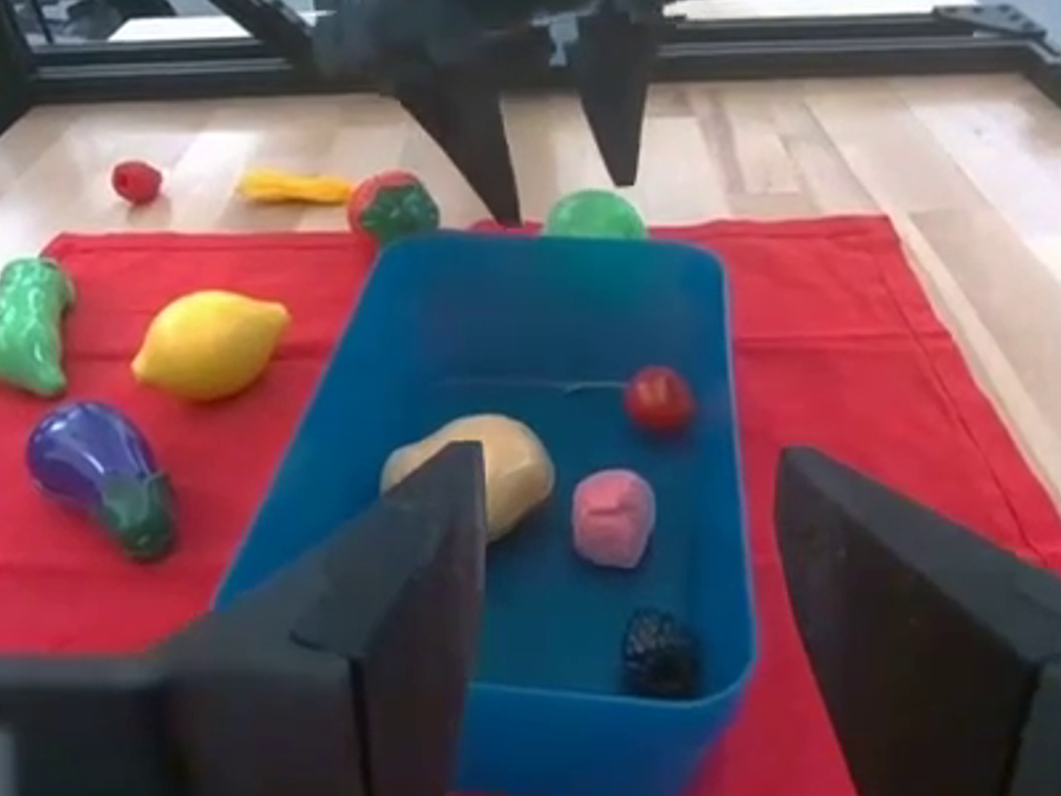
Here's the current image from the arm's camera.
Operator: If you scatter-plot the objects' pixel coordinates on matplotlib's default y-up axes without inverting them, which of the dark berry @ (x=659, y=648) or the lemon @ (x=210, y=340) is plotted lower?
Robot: the lemon
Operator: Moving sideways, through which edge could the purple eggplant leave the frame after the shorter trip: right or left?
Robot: left
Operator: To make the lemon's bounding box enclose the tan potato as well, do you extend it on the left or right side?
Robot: right
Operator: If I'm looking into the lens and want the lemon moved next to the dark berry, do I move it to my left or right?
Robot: left
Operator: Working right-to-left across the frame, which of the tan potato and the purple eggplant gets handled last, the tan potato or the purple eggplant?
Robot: the purple eggplant
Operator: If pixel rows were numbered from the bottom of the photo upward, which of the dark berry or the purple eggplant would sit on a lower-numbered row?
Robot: the dark berry
